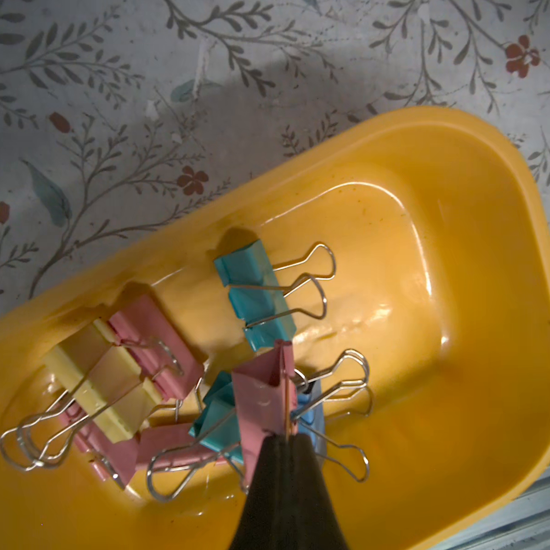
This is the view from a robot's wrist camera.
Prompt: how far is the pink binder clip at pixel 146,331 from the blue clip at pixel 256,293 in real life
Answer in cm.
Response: Close to 5.5 cm.

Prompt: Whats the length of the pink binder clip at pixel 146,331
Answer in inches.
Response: close to 2.0 in

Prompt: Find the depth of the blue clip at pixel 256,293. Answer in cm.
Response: 15.3 cm, roughly.

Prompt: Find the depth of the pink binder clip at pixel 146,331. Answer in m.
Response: 0.147 m from the camera.

